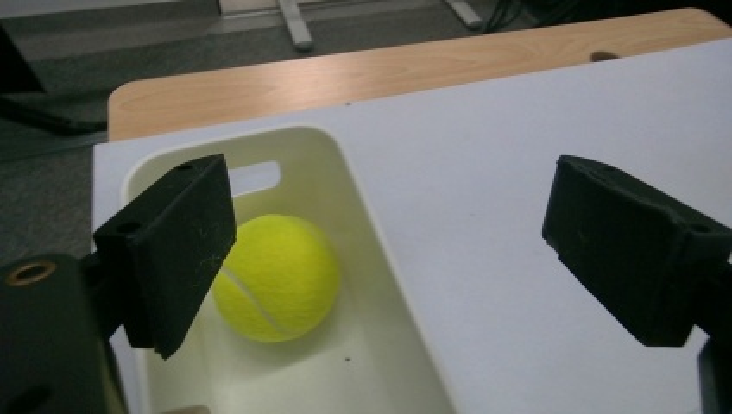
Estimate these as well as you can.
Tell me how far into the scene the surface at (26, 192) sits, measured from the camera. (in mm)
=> 1004 mm
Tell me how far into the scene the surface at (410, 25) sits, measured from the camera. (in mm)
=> 1667 mm
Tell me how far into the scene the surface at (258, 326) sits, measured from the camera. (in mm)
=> 180 mm
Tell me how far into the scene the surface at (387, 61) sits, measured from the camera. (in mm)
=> 416 mm
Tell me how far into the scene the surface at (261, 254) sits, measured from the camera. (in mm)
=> 177 mm
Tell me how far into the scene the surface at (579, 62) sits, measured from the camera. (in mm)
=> 452 mm
